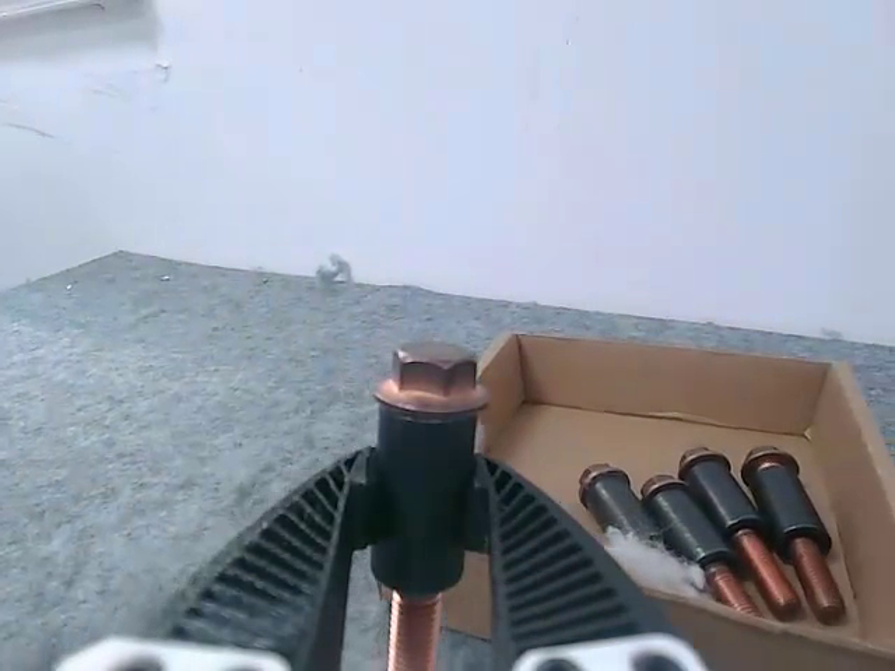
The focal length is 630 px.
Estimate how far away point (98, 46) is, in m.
0.578
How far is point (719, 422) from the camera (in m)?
0.304
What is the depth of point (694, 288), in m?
0.419
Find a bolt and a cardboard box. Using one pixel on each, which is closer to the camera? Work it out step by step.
Bolt: pixel (803, 541), depth ~ 21.0 cm
Cardboard box: pixel (576, 404), depth ~ 32.6 cm
Comparison: 21.0 < 32.6
Closer: bolt
